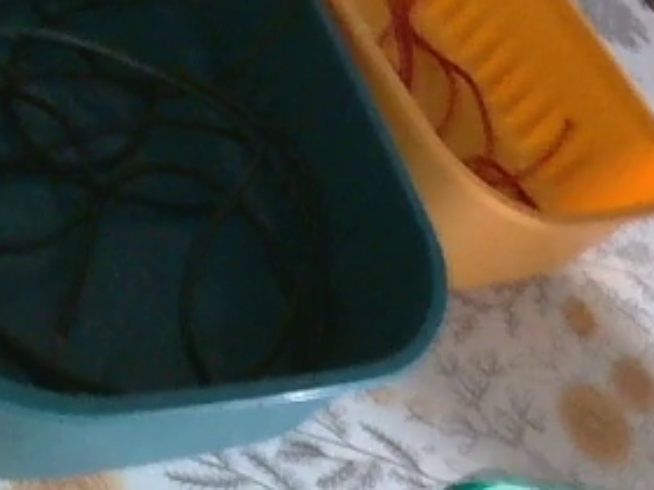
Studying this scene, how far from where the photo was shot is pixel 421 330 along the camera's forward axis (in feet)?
0.83

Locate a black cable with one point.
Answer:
[61,145]

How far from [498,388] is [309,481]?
0.10 metres

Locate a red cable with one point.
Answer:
(407, 19)

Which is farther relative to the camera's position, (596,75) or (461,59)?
(461,59)

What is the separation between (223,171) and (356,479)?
0.12 metres

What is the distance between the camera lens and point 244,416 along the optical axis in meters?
0.23

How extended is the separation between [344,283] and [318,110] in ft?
0.20

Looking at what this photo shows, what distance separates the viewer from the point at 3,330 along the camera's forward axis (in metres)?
0.26

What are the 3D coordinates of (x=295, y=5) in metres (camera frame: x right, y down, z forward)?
(-0.011, -0.085, 0.331)

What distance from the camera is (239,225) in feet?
1.08

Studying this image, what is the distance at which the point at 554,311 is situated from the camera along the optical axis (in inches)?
15.79

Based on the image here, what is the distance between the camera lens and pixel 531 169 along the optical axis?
429mm

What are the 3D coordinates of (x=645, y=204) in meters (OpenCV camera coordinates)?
(0.127, -0.016, 0.360)

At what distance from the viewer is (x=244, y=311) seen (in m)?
0.31

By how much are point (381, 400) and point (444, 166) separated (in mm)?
85

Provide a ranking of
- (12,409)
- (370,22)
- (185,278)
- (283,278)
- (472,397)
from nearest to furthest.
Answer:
1. (12,409)
2. (185,278)
3. (283,278)
4. (472,397)
5. (370,22)

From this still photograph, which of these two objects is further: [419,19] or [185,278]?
[419,19]

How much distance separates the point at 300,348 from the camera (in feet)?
1.02
